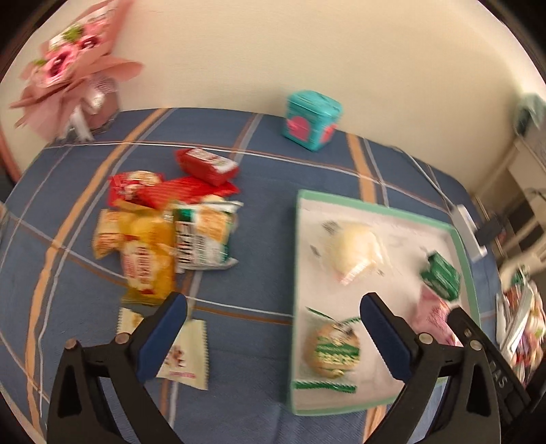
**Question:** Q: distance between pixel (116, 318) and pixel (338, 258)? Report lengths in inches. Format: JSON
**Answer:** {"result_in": 9.2}

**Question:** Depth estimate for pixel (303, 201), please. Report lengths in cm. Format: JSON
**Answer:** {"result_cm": 25.0}

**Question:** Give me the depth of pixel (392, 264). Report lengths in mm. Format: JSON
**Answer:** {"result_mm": 238}

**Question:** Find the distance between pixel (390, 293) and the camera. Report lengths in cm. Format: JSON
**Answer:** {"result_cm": 21.6}

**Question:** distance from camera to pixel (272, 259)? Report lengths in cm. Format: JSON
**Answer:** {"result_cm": 22.2}

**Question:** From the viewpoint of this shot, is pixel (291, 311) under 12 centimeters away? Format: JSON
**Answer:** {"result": false}

